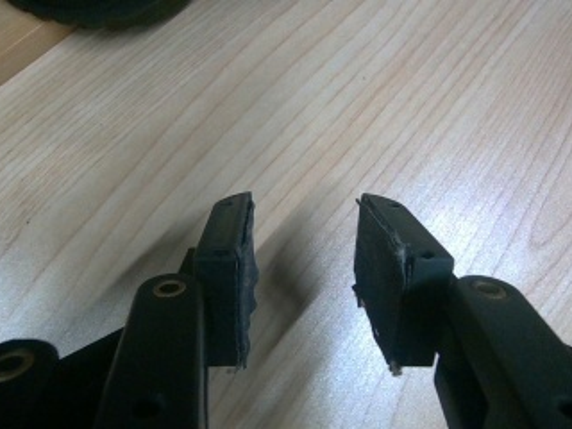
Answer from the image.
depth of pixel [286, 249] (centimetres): 12.7
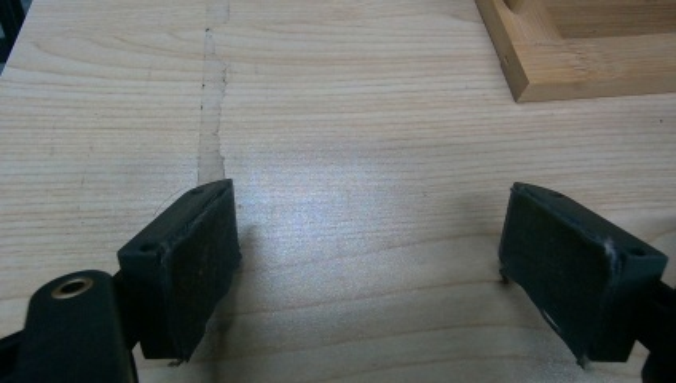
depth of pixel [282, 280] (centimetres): 9.5
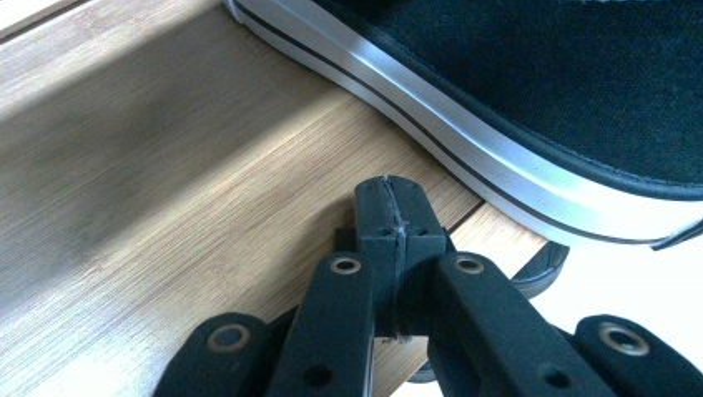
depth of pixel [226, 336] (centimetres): 6.1
